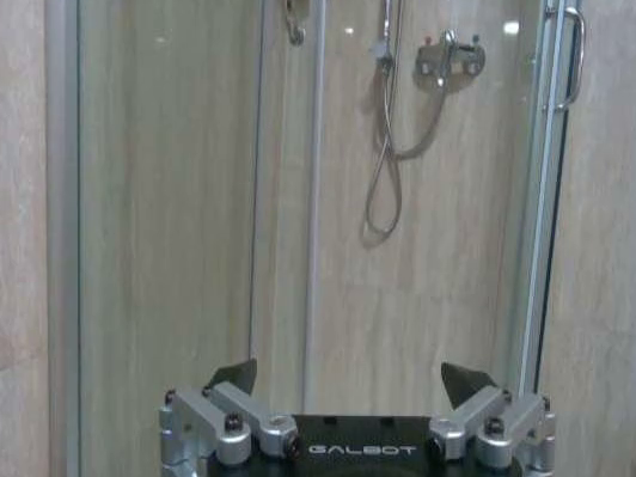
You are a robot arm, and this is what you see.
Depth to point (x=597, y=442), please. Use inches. 45.4 inches.
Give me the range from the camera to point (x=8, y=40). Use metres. 0.606 metres.
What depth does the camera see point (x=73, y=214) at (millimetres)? 705 millimetres.
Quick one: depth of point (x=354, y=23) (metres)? 1.333 metres.
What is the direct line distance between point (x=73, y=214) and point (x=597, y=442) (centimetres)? 144.0 centimetres.
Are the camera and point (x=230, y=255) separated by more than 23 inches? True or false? True.
